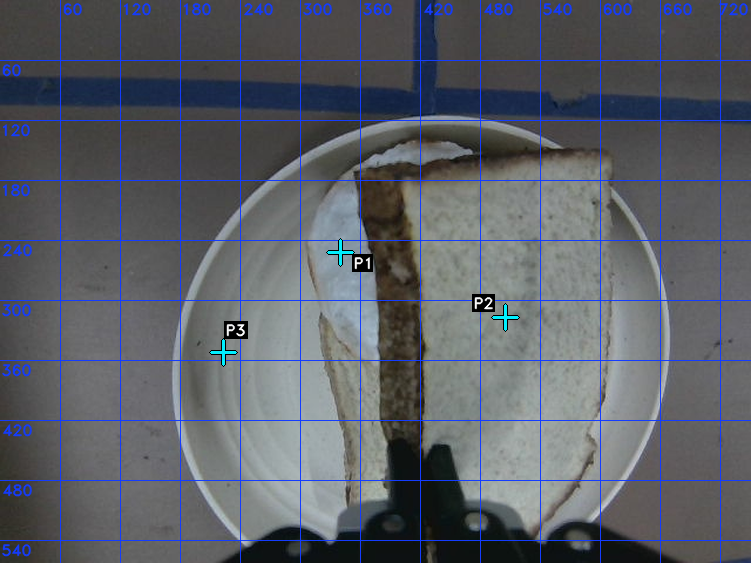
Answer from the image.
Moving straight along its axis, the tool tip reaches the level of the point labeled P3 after 5.5 cm.
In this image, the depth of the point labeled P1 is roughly 19.6 cm.
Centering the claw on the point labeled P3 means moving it 7.2 cm to the left and 2.4 cm up.
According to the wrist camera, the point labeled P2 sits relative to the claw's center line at 4.8 cm up.
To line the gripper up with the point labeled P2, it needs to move 2.4 cm to the right.
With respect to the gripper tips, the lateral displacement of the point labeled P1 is 2.5 cm to the left.
